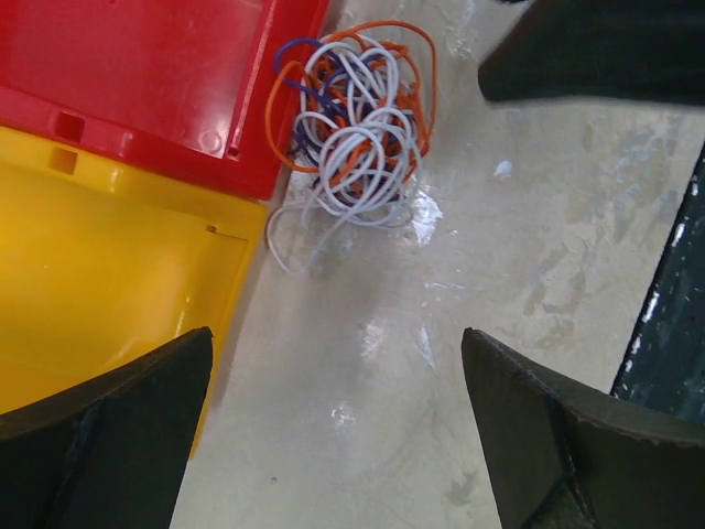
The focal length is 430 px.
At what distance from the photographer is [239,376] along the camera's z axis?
0.719ft

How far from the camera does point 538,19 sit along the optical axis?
104mm

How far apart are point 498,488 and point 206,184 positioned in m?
0.131

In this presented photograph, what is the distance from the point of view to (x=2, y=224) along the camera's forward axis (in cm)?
19.0

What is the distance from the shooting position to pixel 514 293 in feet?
0.764

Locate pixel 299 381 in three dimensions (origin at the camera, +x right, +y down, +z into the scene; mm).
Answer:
(-32, 59, 224)

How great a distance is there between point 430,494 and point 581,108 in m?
0.227

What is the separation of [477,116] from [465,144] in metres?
0.015

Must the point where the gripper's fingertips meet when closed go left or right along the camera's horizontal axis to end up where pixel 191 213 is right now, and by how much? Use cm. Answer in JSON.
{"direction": "left", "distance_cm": 5.0}

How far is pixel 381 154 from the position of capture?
154 mm

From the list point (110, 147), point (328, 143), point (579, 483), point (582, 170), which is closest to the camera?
point (579, 483)

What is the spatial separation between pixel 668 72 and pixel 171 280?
0.660ft

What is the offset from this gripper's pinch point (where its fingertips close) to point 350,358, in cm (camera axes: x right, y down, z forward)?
(0.4, 2.3, 7.8)

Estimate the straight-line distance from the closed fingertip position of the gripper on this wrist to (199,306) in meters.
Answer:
0.060

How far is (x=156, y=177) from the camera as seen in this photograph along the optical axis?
0.133m

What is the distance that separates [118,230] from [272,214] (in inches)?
2.79

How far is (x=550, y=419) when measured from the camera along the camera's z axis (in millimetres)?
82

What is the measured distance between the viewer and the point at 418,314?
22.7 cm

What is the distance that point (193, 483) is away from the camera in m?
0.225

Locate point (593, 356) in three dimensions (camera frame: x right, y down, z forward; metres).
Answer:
(0.135, 0.051, 0.246)

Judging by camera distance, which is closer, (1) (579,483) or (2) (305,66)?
(1) (579,483)

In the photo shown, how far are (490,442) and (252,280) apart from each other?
13.6cm

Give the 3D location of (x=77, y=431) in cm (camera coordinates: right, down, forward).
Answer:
(-5.1, 3.0, 7.7)

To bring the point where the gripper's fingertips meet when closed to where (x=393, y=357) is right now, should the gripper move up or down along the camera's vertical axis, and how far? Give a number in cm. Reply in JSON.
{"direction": "down", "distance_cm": 2.3}

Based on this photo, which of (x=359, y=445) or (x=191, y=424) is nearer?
(x=191, y=424)

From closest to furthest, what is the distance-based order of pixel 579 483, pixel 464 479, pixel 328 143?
pixel 579 483 < pixel 328 143 < pixel 464 479

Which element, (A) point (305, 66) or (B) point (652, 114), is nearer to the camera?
(A) point (305, 66)
